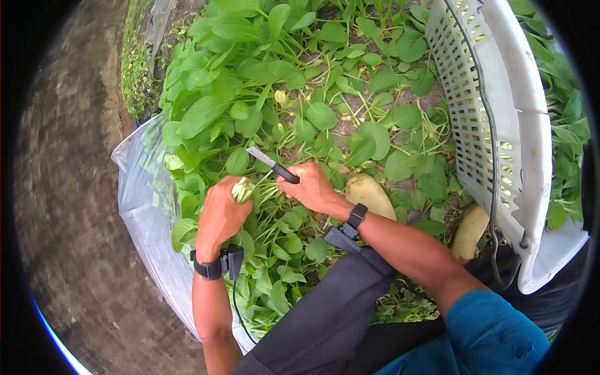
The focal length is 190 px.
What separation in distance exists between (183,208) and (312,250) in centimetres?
32.9

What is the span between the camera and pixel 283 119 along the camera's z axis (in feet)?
1.558

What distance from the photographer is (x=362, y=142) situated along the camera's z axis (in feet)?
1.246

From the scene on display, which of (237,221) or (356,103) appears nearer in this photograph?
(237,221)

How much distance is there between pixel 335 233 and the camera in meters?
0.320

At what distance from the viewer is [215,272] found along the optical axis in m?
0.280

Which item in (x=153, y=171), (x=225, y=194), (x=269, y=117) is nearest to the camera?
(x=225, y=194)

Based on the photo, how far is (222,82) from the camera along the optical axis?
312mm

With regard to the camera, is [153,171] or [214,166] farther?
[153,171]

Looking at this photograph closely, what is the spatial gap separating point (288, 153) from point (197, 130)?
251mm

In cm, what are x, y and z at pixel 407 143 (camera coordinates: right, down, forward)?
(21.7, -9.2, 35.0)

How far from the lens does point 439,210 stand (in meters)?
0.362

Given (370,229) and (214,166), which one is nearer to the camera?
(370,229)

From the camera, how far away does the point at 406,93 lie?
0.318m

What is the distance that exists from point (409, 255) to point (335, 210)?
158 millimetres

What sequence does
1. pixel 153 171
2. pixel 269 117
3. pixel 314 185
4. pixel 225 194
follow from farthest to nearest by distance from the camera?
pixel 153 171 > pixel 269 117 > pixel 314 185 > pixel 225 194

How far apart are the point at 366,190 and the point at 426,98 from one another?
242 millimetres

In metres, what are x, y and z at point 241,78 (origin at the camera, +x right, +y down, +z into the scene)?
(-0.124, -0.218, 0.326)

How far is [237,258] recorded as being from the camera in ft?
1.036

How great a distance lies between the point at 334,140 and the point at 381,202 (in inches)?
6.88

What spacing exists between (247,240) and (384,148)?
0.333m

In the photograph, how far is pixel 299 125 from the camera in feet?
1.328

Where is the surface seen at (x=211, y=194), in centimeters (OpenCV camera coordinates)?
(-16.0, 1.3, 30.8)
